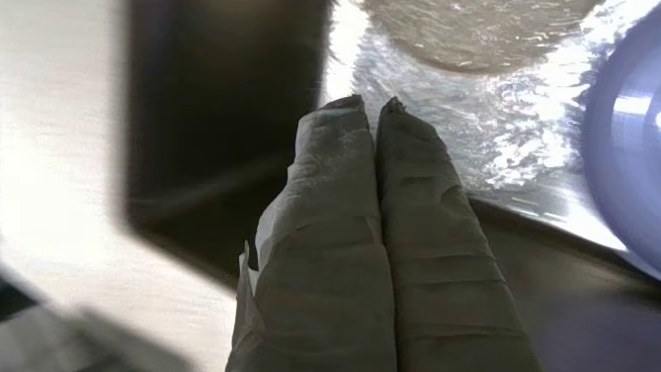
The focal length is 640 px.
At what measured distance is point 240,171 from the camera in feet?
1.636

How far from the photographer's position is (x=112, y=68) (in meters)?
0.390

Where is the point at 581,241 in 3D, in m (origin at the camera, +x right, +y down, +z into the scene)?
(0.175, 0.039, 0.456)

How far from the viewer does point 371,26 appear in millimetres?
498

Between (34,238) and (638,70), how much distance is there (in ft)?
1.446

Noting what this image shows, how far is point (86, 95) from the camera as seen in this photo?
16.07 inches

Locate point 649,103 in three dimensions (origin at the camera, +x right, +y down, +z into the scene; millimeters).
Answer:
(201, -52, 407)

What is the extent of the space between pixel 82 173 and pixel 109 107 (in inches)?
2.25

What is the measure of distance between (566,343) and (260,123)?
0.269 m

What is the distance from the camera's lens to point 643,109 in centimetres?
40.9

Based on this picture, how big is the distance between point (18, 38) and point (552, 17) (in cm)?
36.6

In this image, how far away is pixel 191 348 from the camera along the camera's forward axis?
39.9 cm

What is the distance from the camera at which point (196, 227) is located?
1.401 feet

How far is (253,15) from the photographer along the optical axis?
45.9 centimetres

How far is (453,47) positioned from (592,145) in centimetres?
11.9

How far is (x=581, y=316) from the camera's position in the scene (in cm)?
39.9

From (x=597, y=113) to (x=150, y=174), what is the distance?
0.301m

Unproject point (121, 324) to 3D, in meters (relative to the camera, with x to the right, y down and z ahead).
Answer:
(-0.144, 0.094, 0.433)
